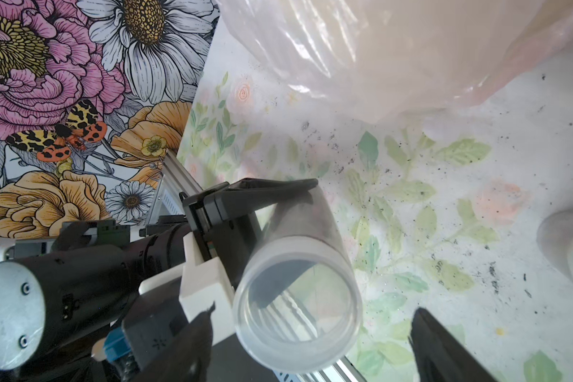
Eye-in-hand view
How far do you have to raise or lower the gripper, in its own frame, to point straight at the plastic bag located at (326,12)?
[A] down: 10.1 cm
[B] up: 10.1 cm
[B] up: 10.1 cm
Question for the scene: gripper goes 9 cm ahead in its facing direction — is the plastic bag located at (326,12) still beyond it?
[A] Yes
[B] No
[B] No
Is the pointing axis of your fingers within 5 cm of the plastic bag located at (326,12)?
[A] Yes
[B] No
[B] No
